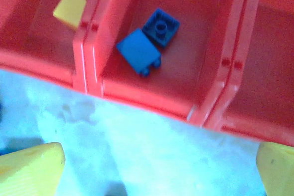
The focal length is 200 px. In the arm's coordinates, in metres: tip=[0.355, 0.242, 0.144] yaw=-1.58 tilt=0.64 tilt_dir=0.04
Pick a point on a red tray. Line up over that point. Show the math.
Red tray: pixel (149, 98)
Spot straight below the gripper: (163, 131)
Offset right in the image ≈ -0.013 m
Offset up in the image ≈ 0.033 m
Image right, in the arm's axes = (cos(yaw), sin(yaw)) = (cos(-1.58), sin(-1.58)) = (-0.009, -1.000)
Image up, in the arm's axes = (-sin(yaw), cos(yaw)) = (1.000, -0.009)
Move = offset right × image right + offset up × image up = -0.013 × (-0.009, -1.000) + 0.033 × (1.000, -0.009) = (0.033, 0.013) m
New position = tip + move = (0.355, 0.242) + (0.033, 0.013) = (0.388, 0.255) m
Distance to move = √(0.033² + 0.013²) = 0.035 m
Lined up before moving (within 0.02 m)? 0.035 ≥ 0.02, so no
